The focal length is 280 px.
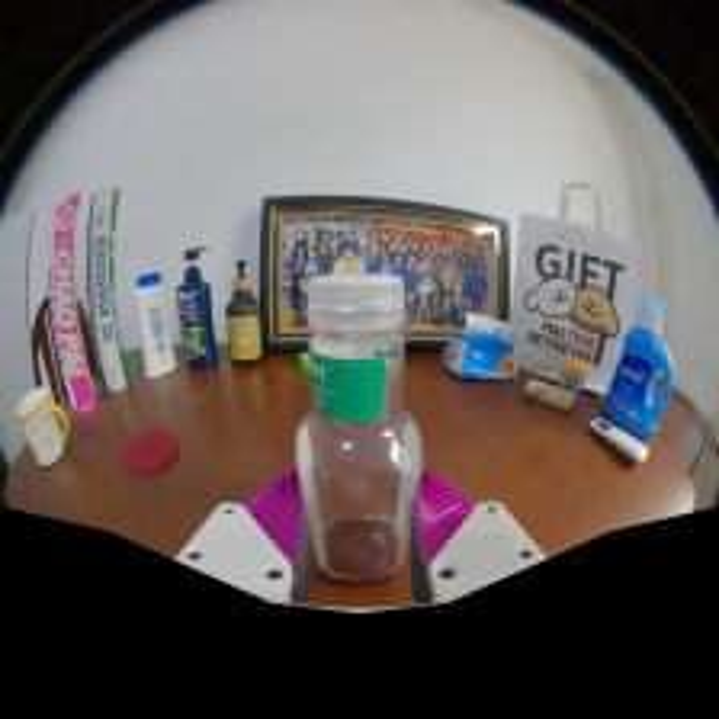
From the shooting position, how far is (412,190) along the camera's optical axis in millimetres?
601

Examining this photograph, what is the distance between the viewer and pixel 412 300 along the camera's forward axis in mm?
619

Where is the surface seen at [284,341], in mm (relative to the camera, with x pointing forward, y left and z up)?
(578, 163, 34)

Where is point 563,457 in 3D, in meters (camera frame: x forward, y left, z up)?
(0.277, -0.265, -0.131)

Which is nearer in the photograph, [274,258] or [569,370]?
[569,370]

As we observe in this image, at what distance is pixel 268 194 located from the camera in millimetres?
551

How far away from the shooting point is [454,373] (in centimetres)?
52.5

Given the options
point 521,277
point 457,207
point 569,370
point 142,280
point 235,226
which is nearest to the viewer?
point 142,280

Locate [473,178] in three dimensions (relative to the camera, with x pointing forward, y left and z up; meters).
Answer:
(0.606, -0.308, 0.494)

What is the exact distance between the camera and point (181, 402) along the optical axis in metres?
0.378

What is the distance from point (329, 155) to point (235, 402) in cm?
58.4

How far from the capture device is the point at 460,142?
1.848ft

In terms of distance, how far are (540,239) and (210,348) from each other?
718 millimetres

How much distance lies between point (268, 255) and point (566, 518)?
66.0 cm

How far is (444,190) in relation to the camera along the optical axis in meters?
0.611

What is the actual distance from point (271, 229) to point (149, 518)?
0.559 m

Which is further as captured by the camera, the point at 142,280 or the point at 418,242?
the point at 418,242

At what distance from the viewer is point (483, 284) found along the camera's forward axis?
63.8 cm

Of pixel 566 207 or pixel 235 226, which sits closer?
pixel 566 207

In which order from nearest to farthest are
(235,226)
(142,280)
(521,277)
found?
(142,280), (521,277), (235,226)

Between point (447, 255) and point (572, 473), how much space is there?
1.748 feet

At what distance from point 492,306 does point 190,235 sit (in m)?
0.779

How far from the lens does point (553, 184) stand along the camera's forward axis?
632 mm
